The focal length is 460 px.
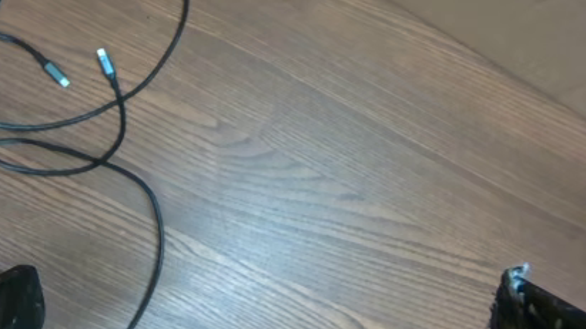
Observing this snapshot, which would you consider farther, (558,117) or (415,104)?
(558,117)

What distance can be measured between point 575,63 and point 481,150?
0.514ft

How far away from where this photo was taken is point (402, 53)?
0.589 metres

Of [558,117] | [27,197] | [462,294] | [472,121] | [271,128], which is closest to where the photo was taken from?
[27,197]

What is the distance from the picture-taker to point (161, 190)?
467 millimetres

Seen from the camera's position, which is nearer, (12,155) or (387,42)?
(12,155)

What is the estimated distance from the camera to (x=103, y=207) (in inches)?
17.55

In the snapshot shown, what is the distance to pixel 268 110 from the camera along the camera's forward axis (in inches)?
20.38

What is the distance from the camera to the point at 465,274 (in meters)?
0.562

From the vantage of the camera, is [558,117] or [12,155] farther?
[558,117]

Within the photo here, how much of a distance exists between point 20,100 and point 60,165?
2.99 inches

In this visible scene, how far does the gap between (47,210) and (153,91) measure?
155 mm

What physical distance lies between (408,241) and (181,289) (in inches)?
10.20

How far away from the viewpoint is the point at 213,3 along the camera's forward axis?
51.8 centimetres

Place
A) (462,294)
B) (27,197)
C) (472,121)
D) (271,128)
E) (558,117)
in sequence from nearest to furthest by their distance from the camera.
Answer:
1. (27,197)
2. (271,128)
3. (462,294)
4. (472,121)
5. (558,117)

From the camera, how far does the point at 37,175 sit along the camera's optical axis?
0.431 meters

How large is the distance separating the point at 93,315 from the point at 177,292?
3.07 inches

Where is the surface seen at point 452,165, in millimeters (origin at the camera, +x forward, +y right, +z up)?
(584, 197, -1)

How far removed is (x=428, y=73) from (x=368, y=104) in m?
0.101

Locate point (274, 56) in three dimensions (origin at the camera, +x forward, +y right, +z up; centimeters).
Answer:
(53.1, -2.2, 12.6)

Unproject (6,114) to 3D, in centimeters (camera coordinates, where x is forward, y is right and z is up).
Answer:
(43.1, -27.6, 4.8)

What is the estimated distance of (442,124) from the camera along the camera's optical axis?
0.590m

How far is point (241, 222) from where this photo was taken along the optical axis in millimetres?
487
